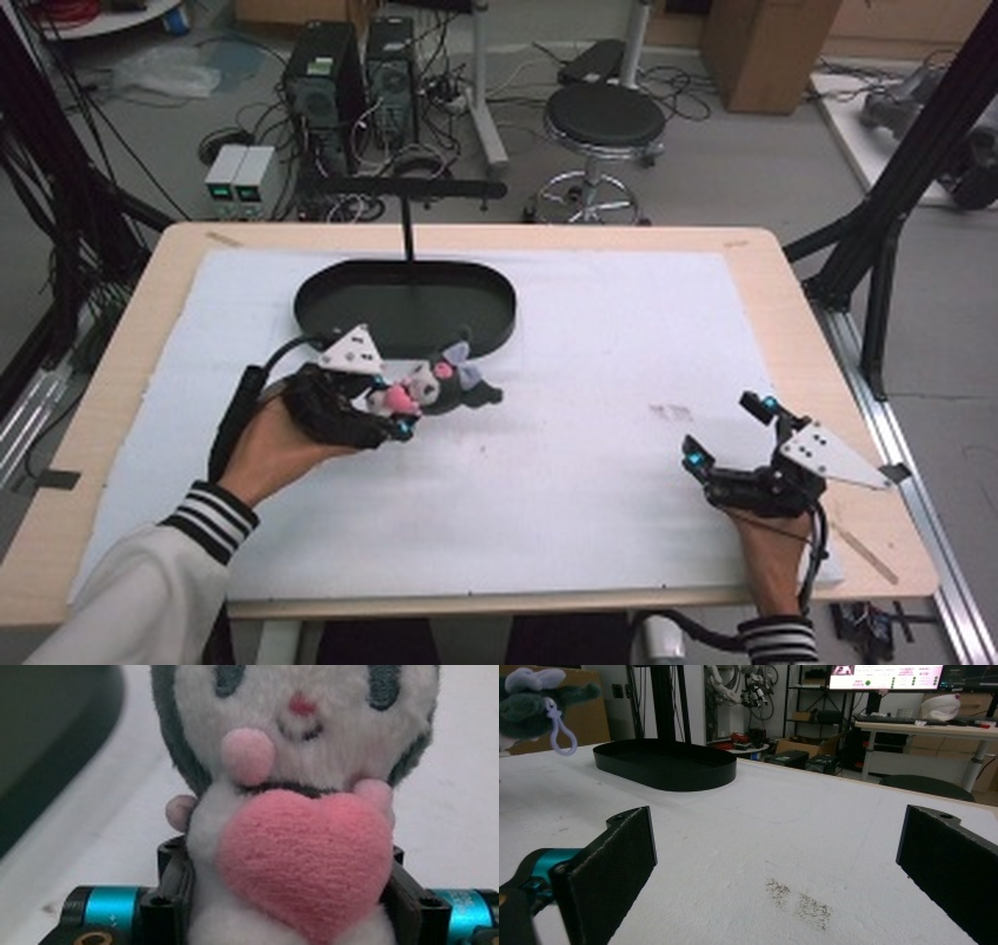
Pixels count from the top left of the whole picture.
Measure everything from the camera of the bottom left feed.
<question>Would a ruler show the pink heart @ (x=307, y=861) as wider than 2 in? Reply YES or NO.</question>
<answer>NO</answer>
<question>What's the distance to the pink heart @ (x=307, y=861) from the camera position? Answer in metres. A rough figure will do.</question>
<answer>0.06</answer>
